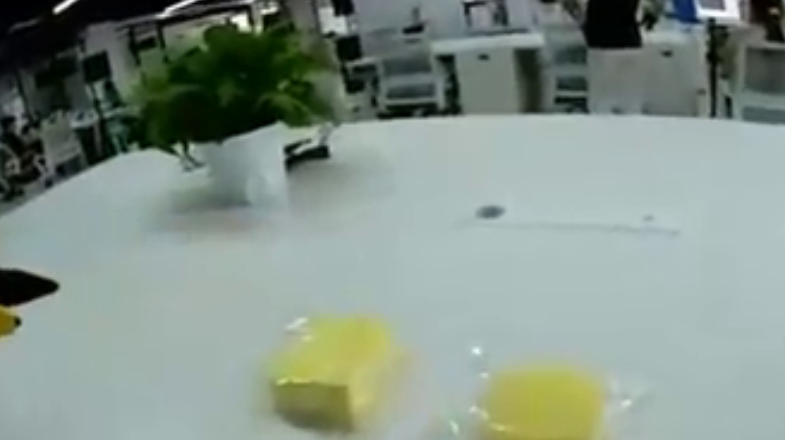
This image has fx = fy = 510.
The z-distance from the camera to the round yellow silicone block seen at (544,407) is 11.6 in.
The real width of the paler yellow block seen at (333,371) is roughly 3.7 in.
The 3D distance between the round yellow silicone block seen at (544,407) and the potted plant seen at (216,106) comes to 27.5 in.
Measured from the camera, the farther of the paler yellow block seen at (333,371) and the potted plant is the potted plant.
